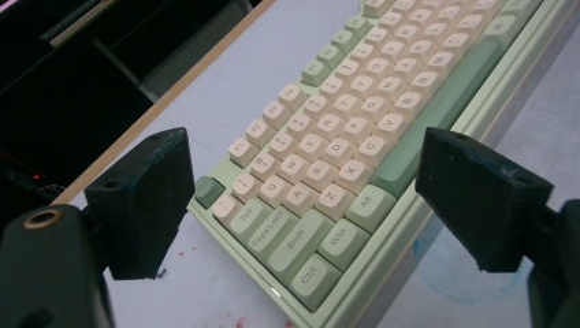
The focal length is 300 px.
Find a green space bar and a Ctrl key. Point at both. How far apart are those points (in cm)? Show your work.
Green space bar: at (396, 174), depth ≈ 15.3 cm
Ctrl key: at (316, 276), depth ≈ 14.0 cm
Difference in the image plane ≈ 6.4 cm
Depth difference = 15.3 - 14.0 = 1.3 cm
Total distance = √(difference in the image plane² + depth difference²) = √(6.4² + 1.3²) = 6.5 cm
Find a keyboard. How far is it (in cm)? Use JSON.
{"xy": [307, 202], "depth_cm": 16.9}
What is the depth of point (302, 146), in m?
0.193
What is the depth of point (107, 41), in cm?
137.1
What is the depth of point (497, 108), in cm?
16.9
